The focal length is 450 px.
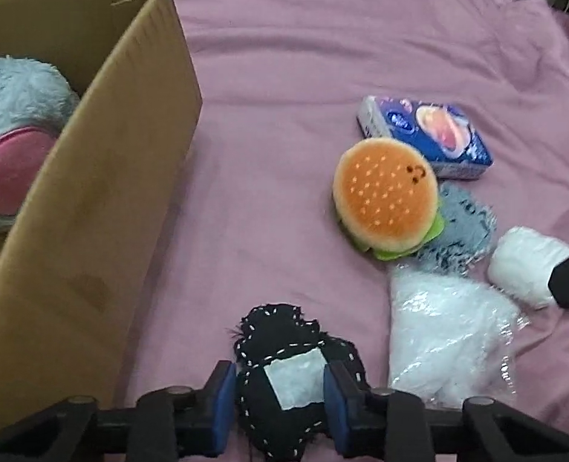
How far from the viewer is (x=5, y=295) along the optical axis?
9.2cm

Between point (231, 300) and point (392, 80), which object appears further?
point (392, 80)

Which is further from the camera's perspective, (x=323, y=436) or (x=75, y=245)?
(x=323, y=436)

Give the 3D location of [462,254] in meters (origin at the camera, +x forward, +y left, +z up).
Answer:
(0.223, -0.093, -0.011)

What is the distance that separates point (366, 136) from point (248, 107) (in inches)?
2.79

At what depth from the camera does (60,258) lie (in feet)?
0.376

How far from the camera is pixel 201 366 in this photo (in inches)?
7.04

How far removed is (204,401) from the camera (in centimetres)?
10.4

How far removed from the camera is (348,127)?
0.262 meters

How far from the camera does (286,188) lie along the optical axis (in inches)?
9.11

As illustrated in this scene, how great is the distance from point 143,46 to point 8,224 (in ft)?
0.351

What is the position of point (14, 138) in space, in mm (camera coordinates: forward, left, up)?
(162, 113, 41)

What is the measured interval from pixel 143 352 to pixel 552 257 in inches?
8.16

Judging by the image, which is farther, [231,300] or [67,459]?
[231,300]

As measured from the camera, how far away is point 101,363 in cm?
14.2

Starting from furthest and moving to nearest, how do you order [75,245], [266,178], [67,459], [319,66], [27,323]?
1. [319,66]
2. [266,178]
3. [75,245]
4. [27,323]
5. [67,459]

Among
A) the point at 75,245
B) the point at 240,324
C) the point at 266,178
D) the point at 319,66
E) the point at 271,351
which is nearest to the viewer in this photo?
the point at 75,245

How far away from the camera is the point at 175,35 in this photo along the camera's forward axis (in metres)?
0.171

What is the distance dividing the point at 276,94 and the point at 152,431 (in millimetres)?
227

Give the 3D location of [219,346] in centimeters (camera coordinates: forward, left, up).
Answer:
(18.4, 2.7, -4.9)

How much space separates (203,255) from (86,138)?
0.313ft

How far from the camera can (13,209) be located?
176 mm

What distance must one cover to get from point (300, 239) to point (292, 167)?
0.043 meters
